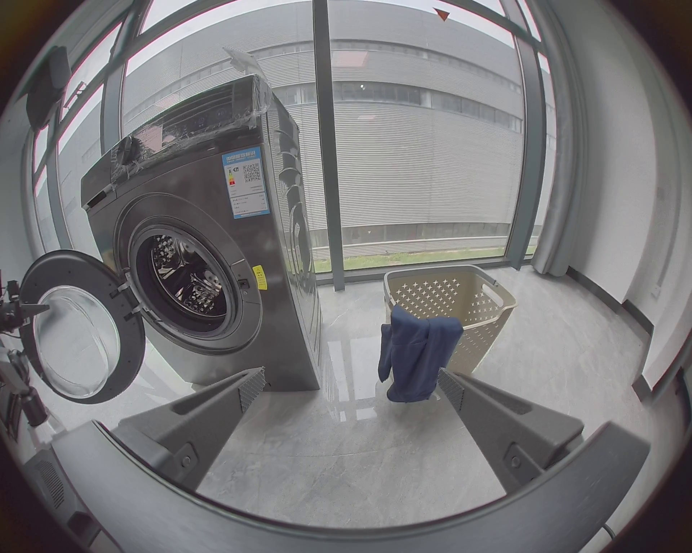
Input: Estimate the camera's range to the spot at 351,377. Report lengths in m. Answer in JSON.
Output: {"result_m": 0.643}
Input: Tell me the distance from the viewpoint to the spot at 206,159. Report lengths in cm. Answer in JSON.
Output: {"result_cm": 22.7}
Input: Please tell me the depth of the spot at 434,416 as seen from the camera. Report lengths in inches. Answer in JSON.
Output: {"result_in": 18.9}
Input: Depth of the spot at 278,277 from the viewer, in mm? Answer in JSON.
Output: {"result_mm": 349}
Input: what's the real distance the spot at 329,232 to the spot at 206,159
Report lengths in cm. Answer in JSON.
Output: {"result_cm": 74.7}
